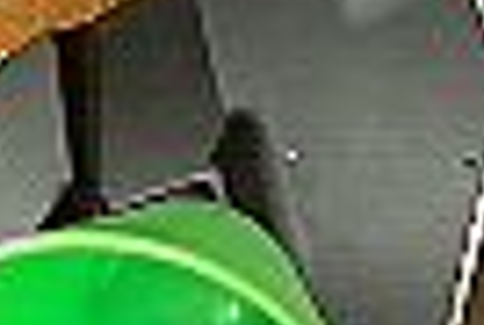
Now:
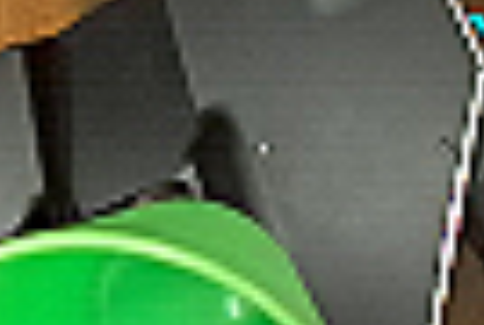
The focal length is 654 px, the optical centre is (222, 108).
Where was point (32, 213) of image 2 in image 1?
[60, 203]
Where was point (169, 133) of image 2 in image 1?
[197, 133]
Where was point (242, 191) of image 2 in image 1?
[264, 196]
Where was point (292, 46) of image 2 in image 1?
[322, 54]
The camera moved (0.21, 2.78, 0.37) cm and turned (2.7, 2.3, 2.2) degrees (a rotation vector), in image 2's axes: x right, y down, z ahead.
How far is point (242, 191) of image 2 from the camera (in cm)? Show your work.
Same point in image 1: (264, 196)
Lens distortion: small
With the camera's turn undone = (264, 196) rotated by (-2.7, -2.3, -2.2) degrees = (242, 226)
Disparity in y = 226 − 191 = 35 px
Pixels from centre = 226 − 108 = 118 px
Depth = (focal length × move down − pixels from centre × move ahead) / disparity = (654 × 2.78 − 118 × 0.37) / 35 = (1818.12 − 43.66) / 35 = 1774.46 / 35 = 50.7 cm
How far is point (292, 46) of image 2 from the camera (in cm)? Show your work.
Same point in image 1: (322, 54)
Lens distortion: small
With the camera's turn undone = (322, 54) rotated by (-2.7, -2.3, -2.2) degrees = (293, 82)
Disparity in y = 82 − 46 = 36 px
Pixels from centre = 82 − 108 = -26 px
Depth = (focal length × move down − pixels from centre × move ahead) / disparity = (654 × 2.78 − (-26) × 0.37) / 36 = (1818.12 − (-9.62)) / 36 = 1827.74 / 36 = 50.8 cm
